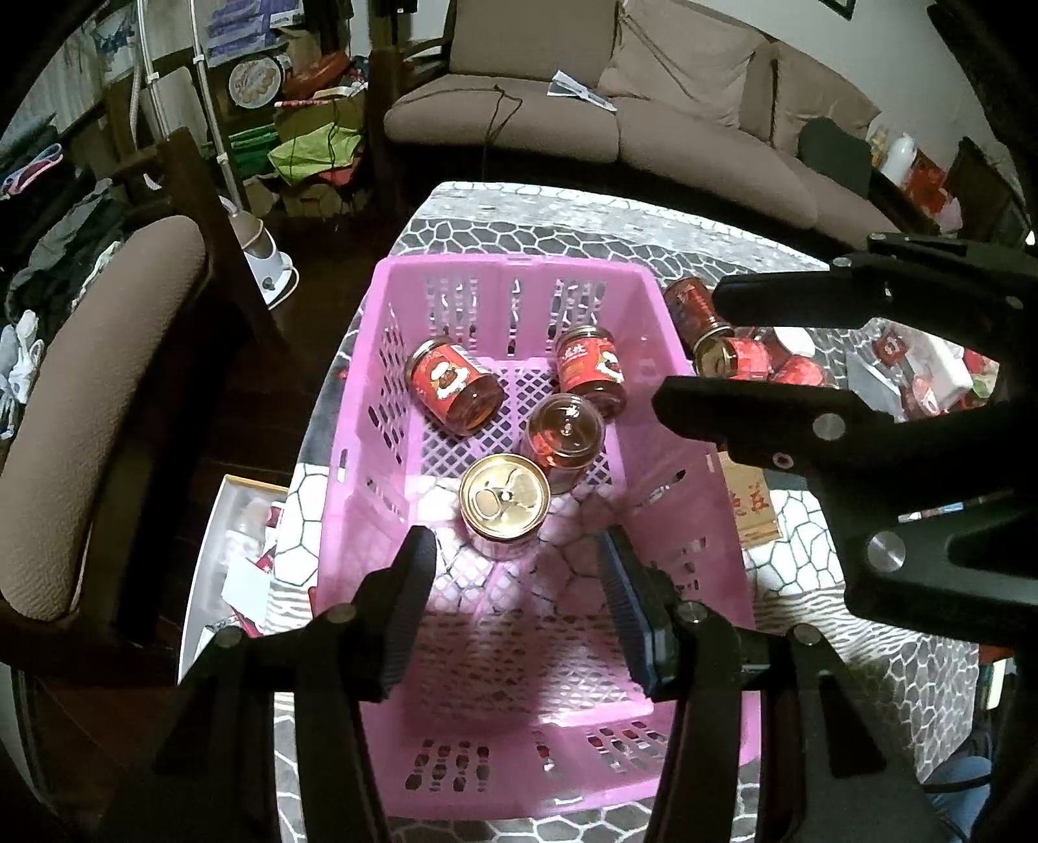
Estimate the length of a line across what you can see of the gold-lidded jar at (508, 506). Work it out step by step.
True size ≈ 4.6 cm
Edge pixels: (460, 509), (548, 504)
Apparent size = √((548 − 460)² + (509 − 504)²) = 88 px
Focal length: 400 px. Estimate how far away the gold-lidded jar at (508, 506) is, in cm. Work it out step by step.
Depth = focal length × true size ÷ apparent size = 400 × 4.6 ÷ 88 = 20.9 cm
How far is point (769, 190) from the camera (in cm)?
77.0
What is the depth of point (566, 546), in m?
0.253
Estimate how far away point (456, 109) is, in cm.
71.1
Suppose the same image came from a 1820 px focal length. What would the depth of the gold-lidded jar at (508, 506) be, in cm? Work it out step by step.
Depth = focal length × true size ÷ apparent size = 1820 × 4.6 ÷ 88 = 95.1 cm
